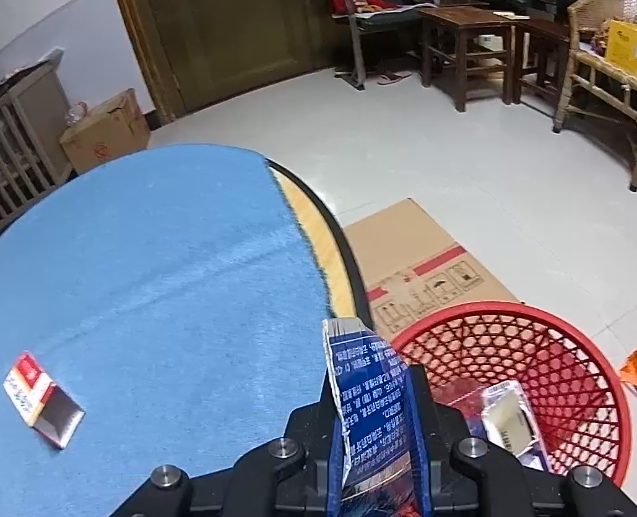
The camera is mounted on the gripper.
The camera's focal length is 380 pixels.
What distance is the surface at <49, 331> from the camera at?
15 inches
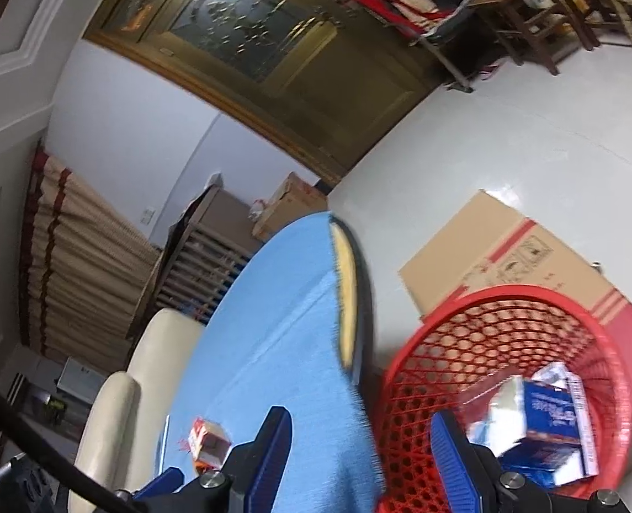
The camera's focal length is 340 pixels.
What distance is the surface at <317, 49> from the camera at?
91 inches
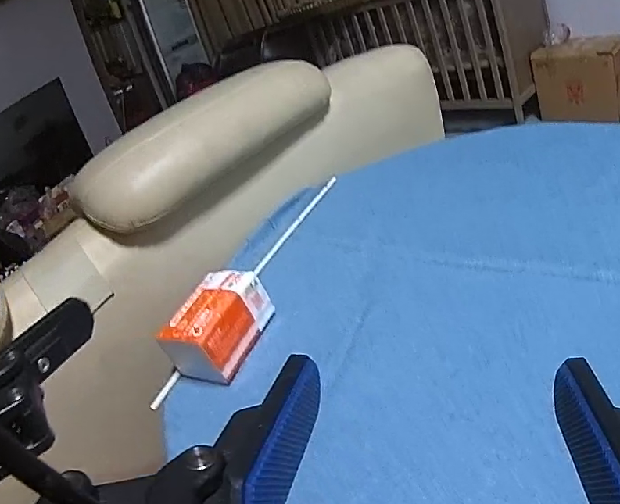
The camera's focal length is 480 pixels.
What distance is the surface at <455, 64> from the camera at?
90 inches
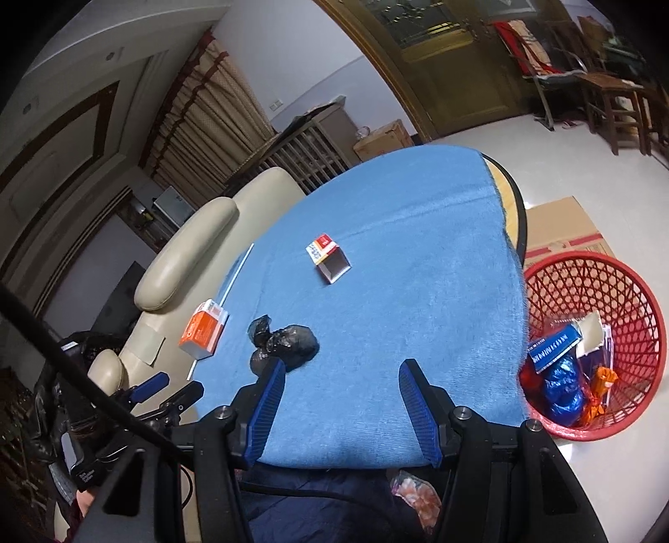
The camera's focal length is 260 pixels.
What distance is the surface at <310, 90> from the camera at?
85 inches
